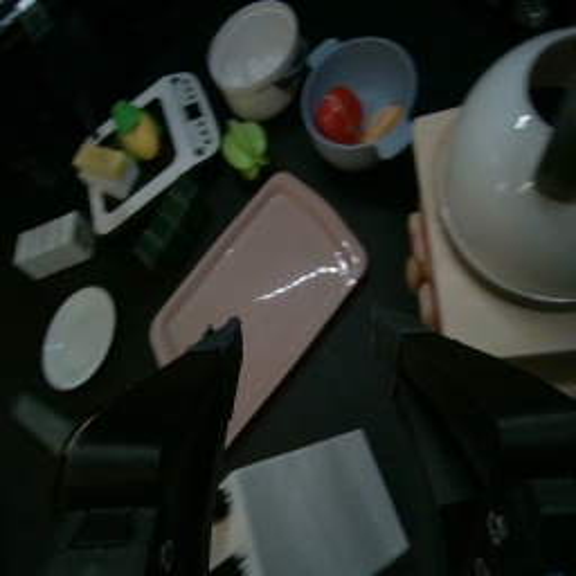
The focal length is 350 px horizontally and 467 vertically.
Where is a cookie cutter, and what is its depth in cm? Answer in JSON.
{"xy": [46, 244], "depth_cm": 48.5}
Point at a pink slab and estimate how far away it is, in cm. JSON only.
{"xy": [262, 282], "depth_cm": 39.6}
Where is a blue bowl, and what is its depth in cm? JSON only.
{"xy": [361, 73], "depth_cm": 43.1}
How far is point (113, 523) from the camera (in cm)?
6.9
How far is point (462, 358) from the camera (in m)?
0.096
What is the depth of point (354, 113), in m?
0.398
